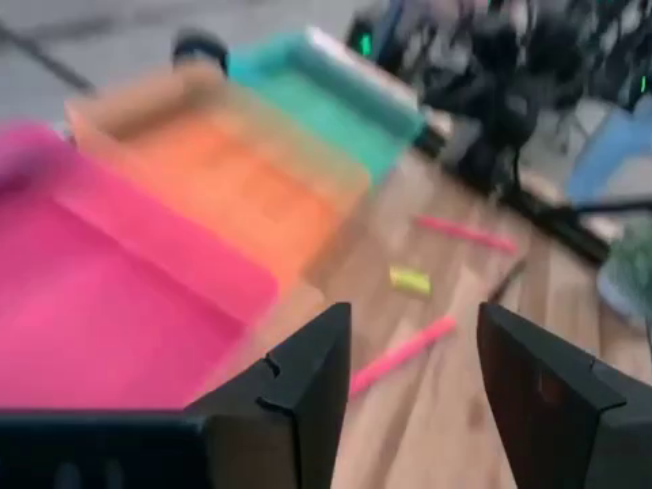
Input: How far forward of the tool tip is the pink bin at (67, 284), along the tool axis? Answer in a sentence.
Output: Depth-wise, along the approach, the pink bin at (67, 284) lies in front of the fingers by 22.0 centimeters.
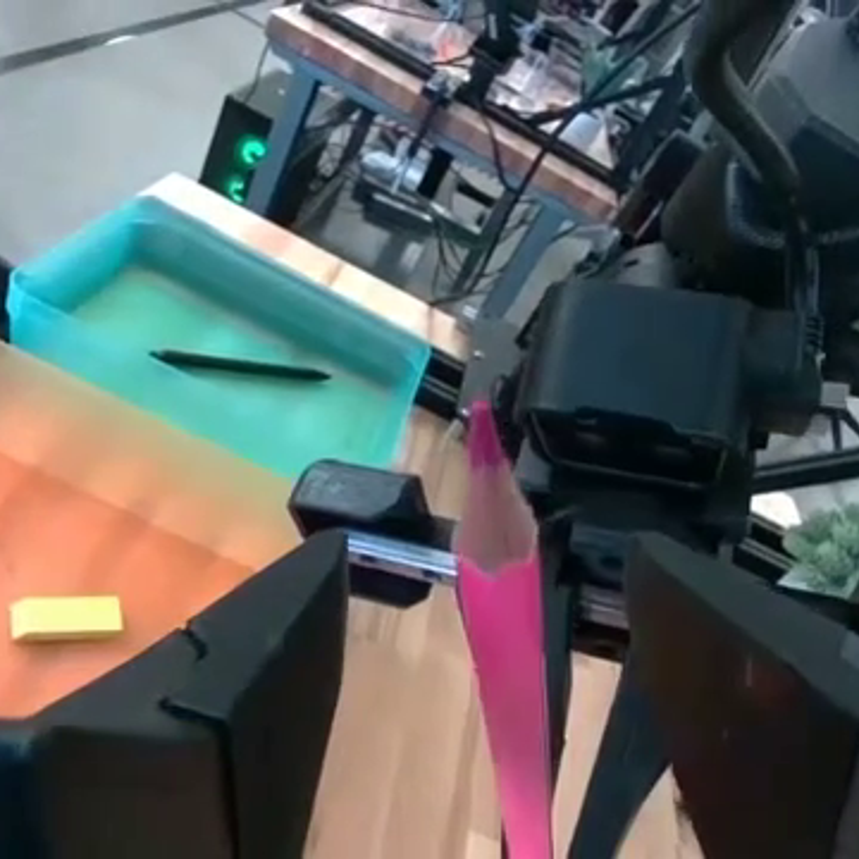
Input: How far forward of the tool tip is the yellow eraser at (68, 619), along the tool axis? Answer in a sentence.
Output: Depth-wise, along the approach, the yellow eraser at (68, 619) lies in front of the fingers by 22.4 centimeters.
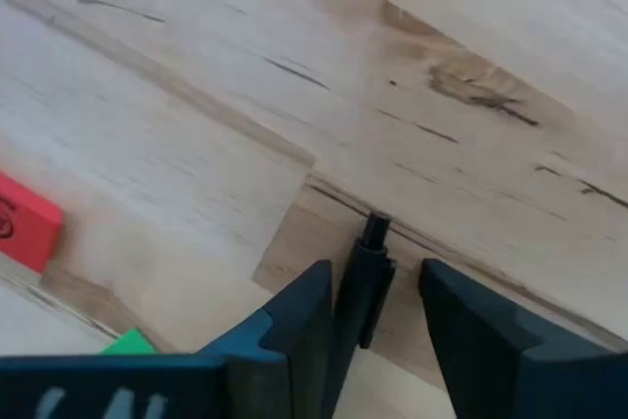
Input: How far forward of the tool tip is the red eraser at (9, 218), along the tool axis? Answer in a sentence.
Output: Depth-wise, along the approach, the red eraser at (9, 218) lies in front of the fingers by 1.2 centimeters.
